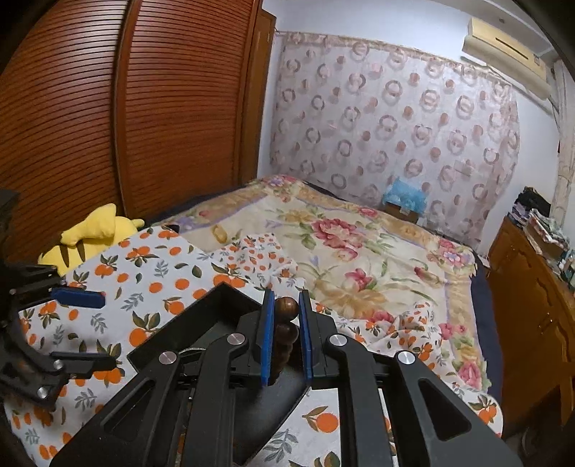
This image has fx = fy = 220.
**Question:** From where the camera is, is pixel (x=328, y=420) the more distant one compared to pixel (x=349, y=172)?
**Answer:** No.

**Question:** I'd like the distance from the camera to pixel (x=324, y=231). [feet] Number only.
**Answer:** 3.3

**Question:** Is the gap between the camera and pixel (x=416, y=351) smaller than 2 ft?
**Answer:** Yes.

**Question:** Which of pixel (x=373, y=213) and pixel (x=382, y=172) is at the front, depth-wise?
**Answer:** pixel (x=373, y=213)

**Question:** What is the depth value of pixel (x=373, y=98)? [feet] Number only.
**Answer:** 4.8

